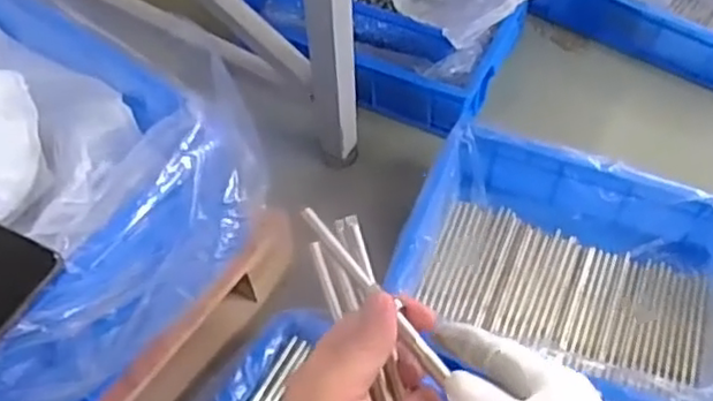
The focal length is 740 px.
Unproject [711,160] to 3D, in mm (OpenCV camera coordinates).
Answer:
(598, -66, 1185)

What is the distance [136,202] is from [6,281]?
4.11 inches

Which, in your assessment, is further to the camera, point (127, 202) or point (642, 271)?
point (642, 271)

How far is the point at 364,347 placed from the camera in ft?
1.212

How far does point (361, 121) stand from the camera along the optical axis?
1.132m

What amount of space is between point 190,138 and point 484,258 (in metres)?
0.472

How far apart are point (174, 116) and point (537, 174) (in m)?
0.533

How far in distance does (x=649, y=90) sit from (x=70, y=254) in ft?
3.266

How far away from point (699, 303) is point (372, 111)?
1.787 ft

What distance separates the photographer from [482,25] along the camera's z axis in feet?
3.311

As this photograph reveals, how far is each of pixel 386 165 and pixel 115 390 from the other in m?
0.500

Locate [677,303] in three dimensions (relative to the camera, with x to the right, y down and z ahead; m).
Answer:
(0.417, 0.134, 0.924)

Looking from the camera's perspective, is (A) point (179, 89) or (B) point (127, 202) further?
(A) point (179, 89)

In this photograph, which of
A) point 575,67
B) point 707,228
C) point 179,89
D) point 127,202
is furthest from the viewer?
point 575,67

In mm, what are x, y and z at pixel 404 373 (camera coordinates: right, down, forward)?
(28, 94, 409)

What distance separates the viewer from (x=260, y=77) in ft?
3.526

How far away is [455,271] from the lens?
0.944m

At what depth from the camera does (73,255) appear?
589 millimetres

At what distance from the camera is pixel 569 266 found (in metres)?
0.976

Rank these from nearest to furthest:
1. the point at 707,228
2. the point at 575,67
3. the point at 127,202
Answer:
the point at 127,202 < the point at 707,228 < the point at 575,67

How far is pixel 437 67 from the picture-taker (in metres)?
1.080

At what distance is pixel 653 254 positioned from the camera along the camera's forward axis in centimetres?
99.0

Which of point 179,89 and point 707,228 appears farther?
point 707,228
